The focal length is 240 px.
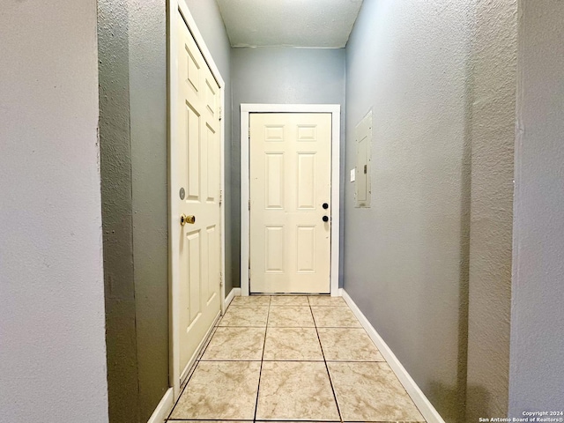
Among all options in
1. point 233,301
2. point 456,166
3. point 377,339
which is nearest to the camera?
point 456,166

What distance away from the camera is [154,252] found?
1.02 meters

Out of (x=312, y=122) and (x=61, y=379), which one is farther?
(x=312, y=122)

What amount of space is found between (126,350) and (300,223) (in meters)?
1.96

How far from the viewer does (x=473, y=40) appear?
77cm

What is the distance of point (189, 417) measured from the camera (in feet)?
3.53

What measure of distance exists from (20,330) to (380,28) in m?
2.25

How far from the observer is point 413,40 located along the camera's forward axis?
1193 mm

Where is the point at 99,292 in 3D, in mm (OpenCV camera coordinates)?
(-504, 222, 675)

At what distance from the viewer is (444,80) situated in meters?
0.96

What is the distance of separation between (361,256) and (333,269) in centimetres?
65

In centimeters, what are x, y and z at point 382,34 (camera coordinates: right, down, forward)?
(65, -114, 158)

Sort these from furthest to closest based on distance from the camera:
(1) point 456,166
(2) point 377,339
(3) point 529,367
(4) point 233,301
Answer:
(4) point 233,301 > (2) point 377,339 > (1) point 456,166 > (3) point 529,367

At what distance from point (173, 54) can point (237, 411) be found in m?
1.66

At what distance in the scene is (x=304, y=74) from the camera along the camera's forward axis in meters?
2.53

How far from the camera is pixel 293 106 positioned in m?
2.53

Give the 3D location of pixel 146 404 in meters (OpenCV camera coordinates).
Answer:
(-0.52, 0.74, 0.94)

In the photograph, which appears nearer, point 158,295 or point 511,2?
point 511,2

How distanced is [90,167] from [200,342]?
1315mm

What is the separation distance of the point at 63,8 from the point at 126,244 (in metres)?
0.66

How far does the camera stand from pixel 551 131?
604 mm

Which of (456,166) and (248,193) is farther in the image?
(248,193)

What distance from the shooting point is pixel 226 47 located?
2314 millimetres
